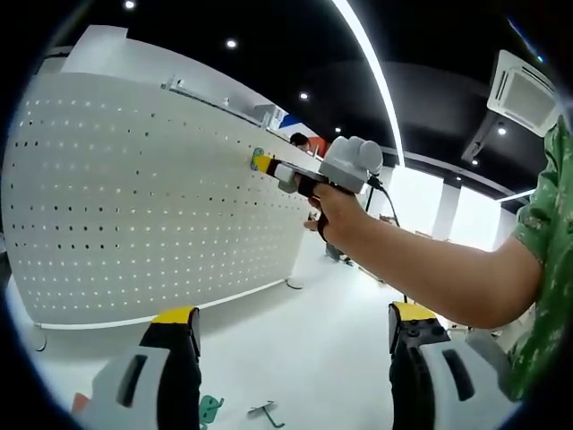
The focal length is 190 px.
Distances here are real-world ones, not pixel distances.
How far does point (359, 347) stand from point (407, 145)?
16.464 feet

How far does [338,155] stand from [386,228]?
0.112 metres

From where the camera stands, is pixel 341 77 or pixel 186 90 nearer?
pixel 186 90

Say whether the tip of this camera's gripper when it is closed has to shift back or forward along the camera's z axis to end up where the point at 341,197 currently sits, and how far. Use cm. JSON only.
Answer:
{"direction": "forward", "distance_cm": 11.2}

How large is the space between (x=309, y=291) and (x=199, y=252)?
1.190 ft

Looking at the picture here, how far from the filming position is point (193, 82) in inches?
74.73

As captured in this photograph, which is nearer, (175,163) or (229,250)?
(175,163)

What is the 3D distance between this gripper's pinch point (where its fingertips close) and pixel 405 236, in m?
0.156

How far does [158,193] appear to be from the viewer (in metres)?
0.215

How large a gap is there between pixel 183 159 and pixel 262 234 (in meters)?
0.242

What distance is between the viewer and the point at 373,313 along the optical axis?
47.9cm

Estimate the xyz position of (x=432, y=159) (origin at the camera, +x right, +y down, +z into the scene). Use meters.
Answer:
(3.820, -1.633, 3.881)

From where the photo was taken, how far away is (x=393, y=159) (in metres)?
4.906

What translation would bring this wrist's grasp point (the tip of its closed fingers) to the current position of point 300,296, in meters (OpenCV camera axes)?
(0.027, 0.167, 0.383)

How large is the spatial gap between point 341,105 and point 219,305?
389.9 centimetres

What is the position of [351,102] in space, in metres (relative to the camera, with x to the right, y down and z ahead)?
(1.130, -2.208, 2.963)

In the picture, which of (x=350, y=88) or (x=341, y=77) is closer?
(x=341, y=77)

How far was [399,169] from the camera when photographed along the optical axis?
4.932 metres

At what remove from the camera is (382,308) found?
51.7cm

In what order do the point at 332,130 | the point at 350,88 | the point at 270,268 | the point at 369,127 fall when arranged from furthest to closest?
the point at 332,130
the point at 369,127
the point at 350,88
the point at 270,268

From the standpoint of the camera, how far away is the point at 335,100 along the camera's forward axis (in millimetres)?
3073

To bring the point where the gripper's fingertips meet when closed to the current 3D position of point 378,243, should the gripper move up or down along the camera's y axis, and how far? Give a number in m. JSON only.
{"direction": "up", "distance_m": 0.023}

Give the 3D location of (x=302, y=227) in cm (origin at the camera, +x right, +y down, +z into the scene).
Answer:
(3.1, 2.2, 55.2)

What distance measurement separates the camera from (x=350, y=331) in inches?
15.03

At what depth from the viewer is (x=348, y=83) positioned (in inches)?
94.59

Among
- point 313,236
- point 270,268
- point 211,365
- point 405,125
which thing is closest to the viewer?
point 211,365

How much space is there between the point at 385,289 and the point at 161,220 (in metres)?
0.777
